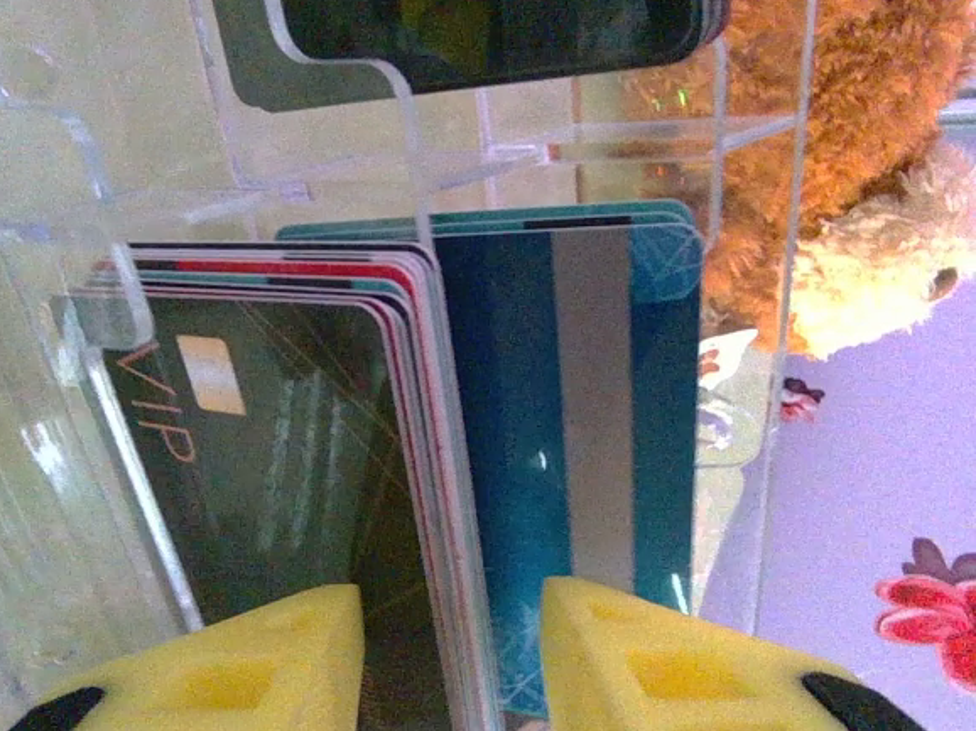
[INFO] hand-frame displacement to the teddy bear: right 0.141 m, then up 0.030 m, then forward 0.141 m
